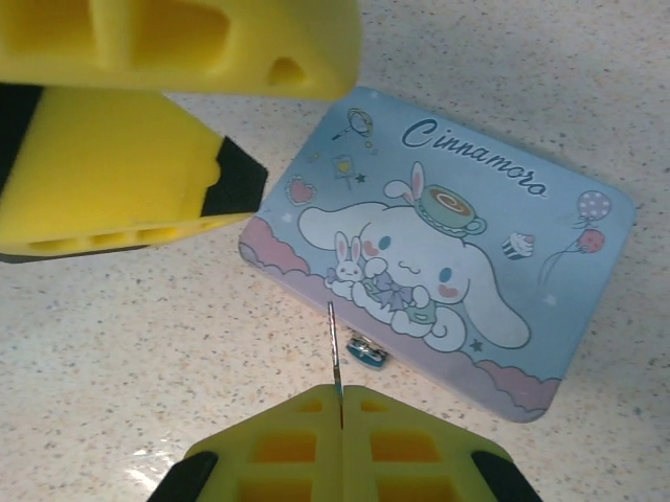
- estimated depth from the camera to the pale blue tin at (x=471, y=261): 0.20 m.
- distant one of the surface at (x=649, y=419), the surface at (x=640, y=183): The surface at (x=640, y=183).
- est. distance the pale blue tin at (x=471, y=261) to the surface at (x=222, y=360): 0.18 m.
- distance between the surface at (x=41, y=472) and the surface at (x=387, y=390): 0.24 m.
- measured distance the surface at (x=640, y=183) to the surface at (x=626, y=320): 0.10 m.
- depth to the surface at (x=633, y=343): 0.25 m.
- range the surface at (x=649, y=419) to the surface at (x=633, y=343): 0.04 m.
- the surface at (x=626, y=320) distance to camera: 0.26 m.
